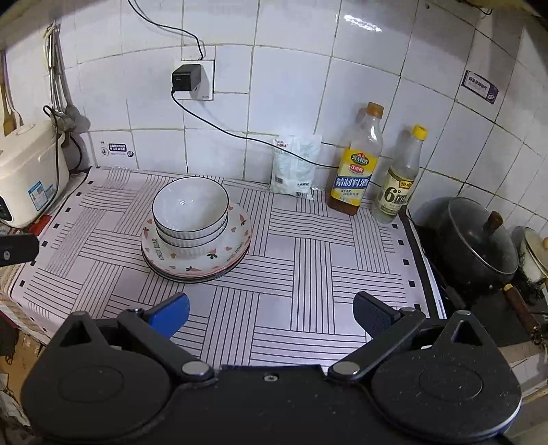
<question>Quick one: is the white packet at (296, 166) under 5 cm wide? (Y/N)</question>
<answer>N</answer>
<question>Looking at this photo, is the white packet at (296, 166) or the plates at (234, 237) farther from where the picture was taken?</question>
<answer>white packet</answer>
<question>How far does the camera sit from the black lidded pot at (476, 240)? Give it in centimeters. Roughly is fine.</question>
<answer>47</answer>
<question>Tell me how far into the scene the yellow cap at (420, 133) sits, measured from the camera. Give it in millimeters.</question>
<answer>409</answer>
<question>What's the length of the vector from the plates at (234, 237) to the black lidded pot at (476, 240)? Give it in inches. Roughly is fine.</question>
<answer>22</answer>
